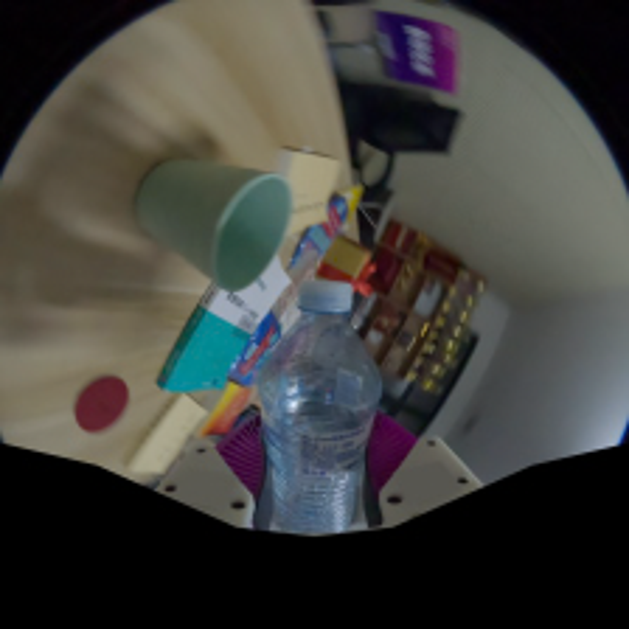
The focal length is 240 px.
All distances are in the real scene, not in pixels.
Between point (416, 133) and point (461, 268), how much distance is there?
234.2cm

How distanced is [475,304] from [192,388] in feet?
11.470

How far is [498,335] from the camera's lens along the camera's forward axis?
293.6 cm

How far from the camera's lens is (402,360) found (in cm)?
302.5

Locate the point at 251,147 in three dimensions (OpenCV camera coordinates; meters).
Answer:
(-0.072, -0.184, 0.219)

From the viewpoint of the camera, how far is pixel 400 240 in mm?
2998

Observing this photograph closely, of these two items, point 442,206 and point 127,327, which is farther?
point 442,206

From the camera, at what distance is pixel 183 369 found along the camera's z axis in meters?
0.305

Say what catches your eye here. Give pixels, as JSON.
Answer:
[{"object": "clear plastic bottle", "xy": [321, 416]}]

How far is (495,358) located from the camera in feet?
9.312

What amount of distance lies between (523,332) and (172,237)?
11.928 feet

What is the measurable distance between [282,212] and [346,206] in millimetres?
449

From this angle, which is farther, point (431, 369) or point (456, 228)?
point (431, 369)

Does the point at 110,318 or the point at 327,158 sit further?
the point at 327,158

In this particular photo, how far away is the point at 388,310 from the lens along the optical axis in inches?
119.14

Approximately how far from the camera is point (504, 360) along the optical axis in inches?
101.71

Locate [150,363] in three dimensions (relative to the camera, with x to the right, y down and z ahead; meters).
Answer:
(-0.206, 0.063, 0.249)

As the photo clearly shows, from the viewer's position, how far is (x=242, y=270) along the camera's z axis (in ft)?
0.557
